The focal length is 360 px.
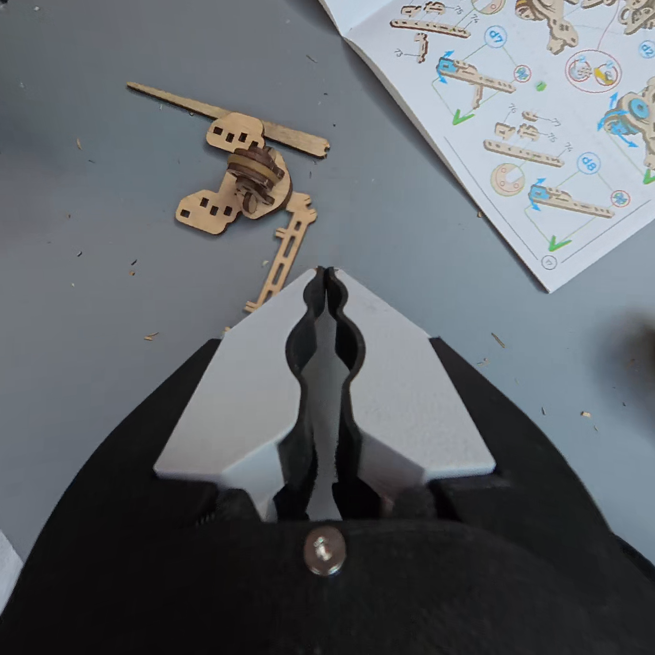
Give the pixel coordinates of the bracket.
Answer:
(237, 176)

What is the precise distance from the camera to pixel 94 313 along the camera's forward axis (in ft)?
0.556

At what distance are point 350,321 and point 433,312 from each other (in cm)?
6.8

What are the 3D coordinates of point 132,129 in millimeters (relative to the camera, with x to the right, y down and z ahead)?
(-95, -98, 169)

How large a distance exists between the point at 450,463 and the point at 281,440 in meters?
0.032

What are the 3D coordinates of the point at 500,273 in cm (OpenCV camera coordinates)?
(7.7, -2.5, 15.5)

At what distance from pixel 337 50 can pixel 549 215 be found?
12.5cm

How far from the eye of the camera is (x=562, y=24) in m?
0.150

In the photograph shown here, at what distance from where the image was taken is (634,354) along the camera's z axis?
5.91 inches

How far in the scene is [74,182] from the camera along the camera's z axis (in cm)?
17.1

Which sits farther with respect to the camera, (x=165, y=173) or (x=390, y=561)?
(x=165, y=173)

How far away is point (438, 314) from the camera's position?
0.157m

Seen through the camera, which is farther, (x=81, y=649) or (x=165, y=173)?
(x=165, y=173)

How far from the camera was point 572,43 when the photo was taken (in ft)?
0.492

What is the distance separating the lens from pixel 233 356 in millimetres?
91

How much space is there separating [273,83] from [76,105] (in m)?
0.100

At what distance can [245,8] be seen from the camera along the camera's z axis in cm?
16.5

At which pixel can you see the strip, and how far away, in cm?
(287, 254), 16.3 cm
